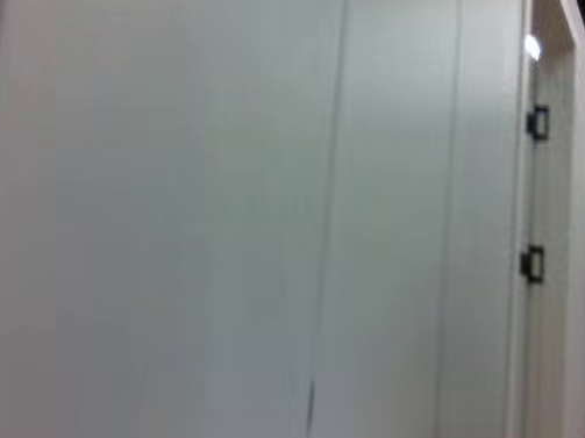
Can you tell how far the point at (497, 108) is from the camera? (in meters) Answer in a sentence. The estimated depth of the point at (497, 108) from the camera is 0.825m.
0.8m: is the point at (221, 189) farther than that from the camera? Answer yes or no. no
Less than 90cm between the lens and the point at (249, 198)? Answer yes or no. yes
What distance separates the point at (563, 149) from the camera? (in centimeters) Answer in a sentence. The range from the camera to the point at (563, 149) is 110.3cm.
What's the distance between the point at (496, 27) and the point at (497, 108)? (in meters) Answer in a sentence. The 3D distance between the point at (496, 27) and the point at (497, 108) comes to 0.091m.
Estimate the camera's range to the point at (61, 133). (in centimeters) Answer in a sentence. The distance from the camera to the point at (61, 133) is 29.3cm.
